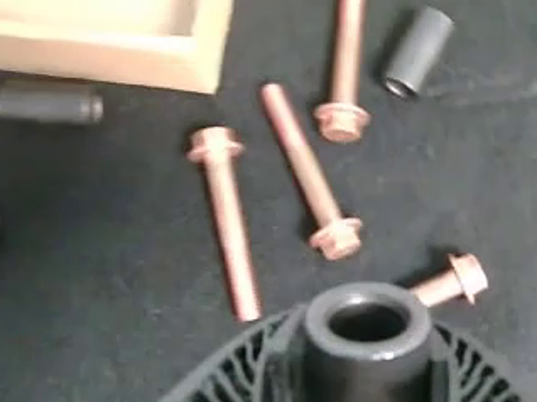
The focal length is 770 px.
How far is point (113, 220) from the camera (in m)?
0.306
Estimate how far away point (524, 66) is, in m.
0.331
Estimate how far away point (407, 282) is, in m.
0.305
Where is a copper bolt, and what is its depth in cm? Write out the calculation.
Position in the image: (215, 146)
Endpoints: (212, 127), (233, 310)
Span in the image = sqrt((233 - 212)**2 + (310 - 127)**2) = 184 px
True span ~ 7.1 cm
Depth = focal length * true span / span in the image = 770 * 7.1 / 184 = 29.7 cm
